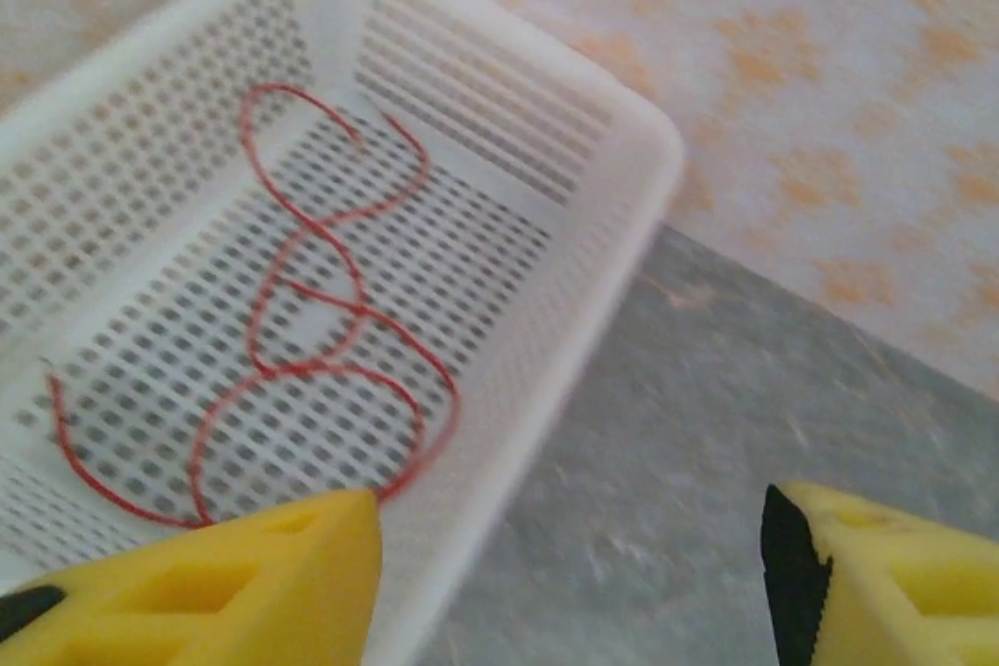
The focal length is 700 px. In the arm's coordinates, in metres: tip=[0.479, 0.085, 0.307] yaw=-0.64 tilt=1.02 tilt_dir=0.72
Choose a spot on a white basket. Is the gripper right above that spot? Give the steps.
White basket: at (139, 225)
Where the gripper would land: (404, 615)
Gap right in the image ≈ -0.153 m
Gap up in the image ≈ 0.188 m
Image right, in the arm's axes = (cos(yaw), sin(yaw)) = (cos(-0.64), sin(-0.64)) = (0.802, -0.597)
Image up, in the arm's axes = (-sin(yaw), cos(yaw)) = (0.597, 0.802)
Move = gap right × image right + gap up × image up = -0.153 × (0.802, -0.597) + 0.188 × (0.597, 0.802) = (-0.010, 0.242) m
Target = tip + move = (0.479, 0.085) + (-0.010, 0.242) = (0.469, 0.327) m
Length of the move = √((-0.010)² + 0.242²) = 0.242 m
Lined up (within 0.02 m)? 0.242 ≥ 0.02, so no
